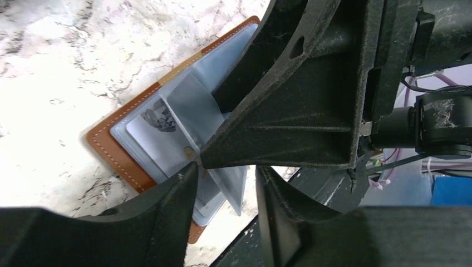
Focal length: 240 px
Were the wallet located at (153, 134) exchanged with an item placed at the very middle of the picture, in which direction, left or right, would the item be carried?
left
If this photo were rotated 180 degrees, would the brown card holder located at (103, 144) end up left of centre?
no
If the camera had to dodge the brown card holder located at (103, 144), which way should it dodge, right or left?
right
